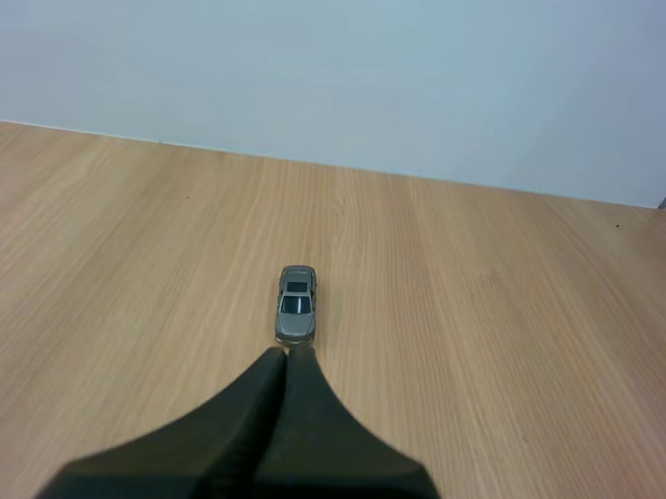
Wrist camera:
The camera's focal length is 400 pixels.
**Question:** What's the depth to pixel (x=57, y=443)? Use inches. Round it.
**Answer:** Roughly 8 inches.

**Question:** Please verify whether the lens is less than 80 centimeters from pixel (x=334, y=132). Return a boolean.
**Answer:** true

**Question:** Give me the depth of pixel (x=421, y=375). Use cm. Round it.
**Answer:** Close to 26 centimeters.

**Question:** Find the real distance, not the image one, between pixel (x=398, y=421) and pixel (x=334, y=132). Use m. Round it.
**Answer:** About 0.31 meters, straight-line.

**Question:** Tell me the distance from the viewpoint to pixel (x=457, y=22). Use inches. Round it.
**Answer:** I'd estimate 15 inches.

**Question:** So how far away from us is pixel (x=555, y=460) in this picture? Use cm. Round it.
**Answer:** Around 23 centimeters.

